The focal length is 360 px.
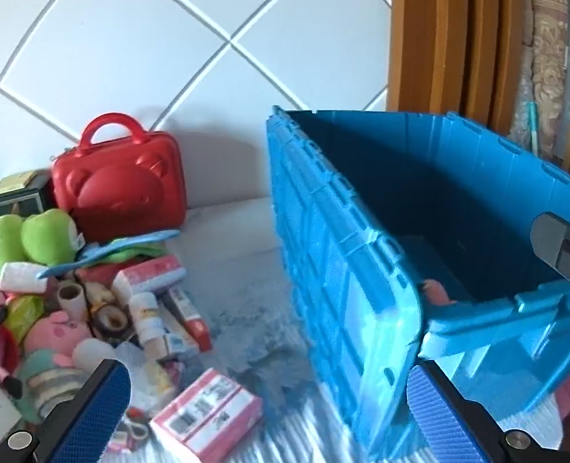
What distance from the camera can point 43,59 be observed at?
25.50 inches

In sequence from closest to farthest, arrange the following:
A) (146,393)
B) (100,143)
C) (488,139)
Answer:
(146,393)
(488,139)
(100,143)

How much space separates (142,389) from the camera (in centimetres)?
39.5

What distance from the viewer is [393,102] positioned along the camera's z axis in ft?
3.048

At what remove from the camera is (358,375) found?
0.272 m

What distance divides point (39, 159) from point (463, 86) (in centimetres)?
120.0

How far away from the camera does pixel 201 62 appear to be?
31.52 inches

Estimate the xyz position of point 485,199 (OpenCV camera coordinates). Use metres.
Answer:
(0.374, -0.065, 0.604)

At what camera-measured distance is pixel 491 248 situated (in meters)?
0.591

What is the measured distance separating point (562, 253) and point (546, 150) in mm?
1395

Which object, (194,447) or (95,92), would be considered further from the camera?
(95,92)

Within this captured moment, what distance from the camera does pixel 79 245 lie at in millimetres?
628

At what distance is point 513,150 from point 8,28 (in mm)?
1089

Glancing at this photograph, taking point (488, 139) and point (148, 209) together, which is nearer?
point (488, 139)

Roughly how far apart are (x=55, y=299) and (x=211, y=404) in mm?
310

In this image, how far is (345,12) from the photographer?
33.31 inches

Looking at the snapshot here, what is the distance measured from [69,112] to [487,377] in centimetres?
94.1

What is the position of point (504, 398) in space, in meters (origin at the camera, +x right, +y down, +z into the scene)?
(0.252, 0.182, 0.324)

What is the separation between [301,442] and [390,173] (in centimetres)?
56.4

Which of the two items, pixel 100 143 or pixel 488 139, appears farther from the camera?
pixel 100 143

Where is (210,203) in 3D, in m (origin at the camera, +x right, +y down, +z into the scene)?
(-0.204, -0.079, 0.986)

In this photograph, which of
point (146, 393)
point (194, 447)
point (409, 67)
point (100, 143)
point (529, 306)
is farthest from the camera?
point (409, 67)

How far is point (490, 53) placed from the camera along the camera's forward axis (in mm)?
873
